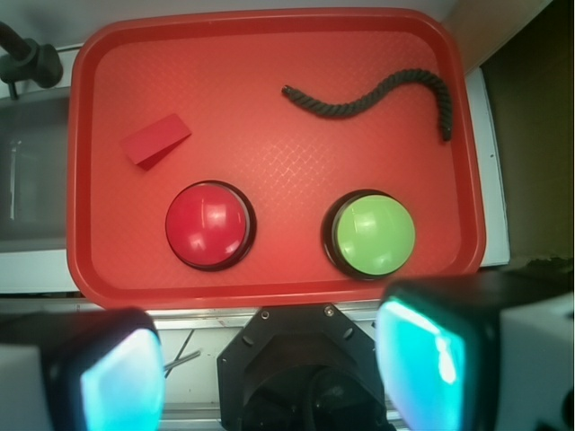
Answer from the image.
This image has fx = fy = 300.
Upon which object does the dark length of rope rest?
The dark rope rests on the red tray.

What distance is there between the red-domed button at (207, 224) and the red tray at (269, 37)? Measure in millimetres.
215 mm

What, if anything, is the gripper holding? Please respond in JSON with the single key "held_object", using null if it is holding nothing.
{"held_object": null}

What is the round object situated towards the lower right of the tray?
It is a push button with a green dome and a black base.

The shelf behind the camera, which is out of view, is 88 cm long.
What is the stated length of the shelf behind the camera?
The shelf is stated to be 88 cm long.

distance camera the point at (375, 136)
Measure in millimetres.
306 mm

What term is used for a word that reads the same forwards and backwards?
Such a word is called a palindrome.

